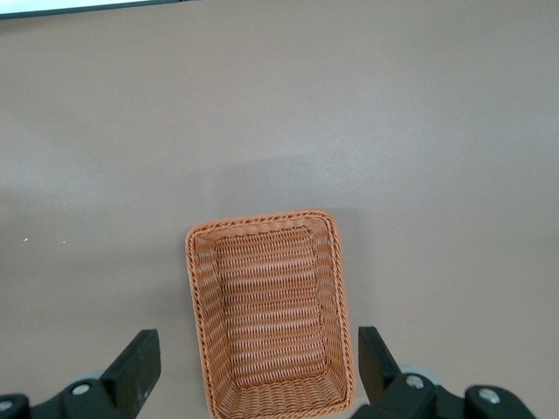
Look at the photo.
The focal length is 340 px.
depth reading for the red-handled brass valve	Not in this picture
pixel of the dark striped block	Dark striped block not visible
basket position in the image	(194, 296)
